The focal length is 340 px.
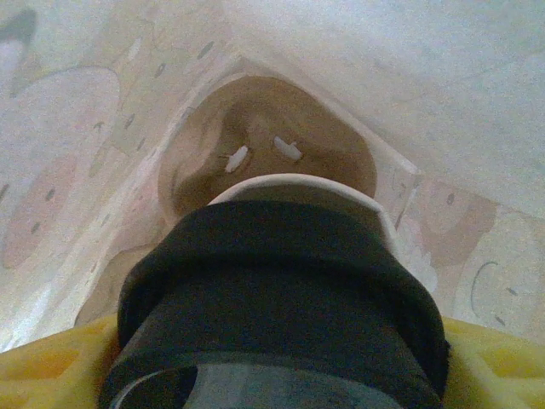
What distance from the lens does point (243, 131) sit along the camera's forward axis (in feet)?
0.701

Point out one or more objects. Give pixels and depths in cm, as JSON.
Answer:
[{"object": "takeout coffee", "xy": [272, 281], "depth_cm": 6.3}]

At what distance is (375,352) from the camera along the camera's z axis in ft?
0.182

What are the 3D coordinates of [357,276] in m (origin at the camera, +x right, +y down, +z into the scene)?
(0.018, 0.014, 0.068)

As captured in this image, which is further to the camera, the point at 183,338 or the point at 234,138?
the point at 234,138

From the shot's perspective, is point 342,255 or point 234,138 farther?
point 234,138

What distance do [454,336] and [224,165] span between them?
6.63 inches

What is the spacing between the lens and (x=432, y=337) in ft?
0.231

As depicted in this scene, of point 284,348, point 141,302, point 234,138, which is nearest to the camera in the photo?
point 284,348

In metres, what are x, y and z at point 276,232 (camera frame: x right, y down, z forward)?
(0.002, 0.006, 0.072)

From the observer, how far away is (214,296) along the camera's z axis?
2.43 inches

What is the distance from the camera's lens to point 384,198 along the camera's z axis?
228 mm

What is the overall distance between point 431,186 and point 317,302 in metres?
0.196

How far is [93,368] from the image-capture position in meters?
0.073

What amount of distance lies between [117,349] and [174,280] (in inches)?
1.09

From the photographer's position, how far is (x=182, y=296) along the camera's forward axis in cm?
6.4

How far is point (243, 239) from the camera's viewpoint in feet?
0.229
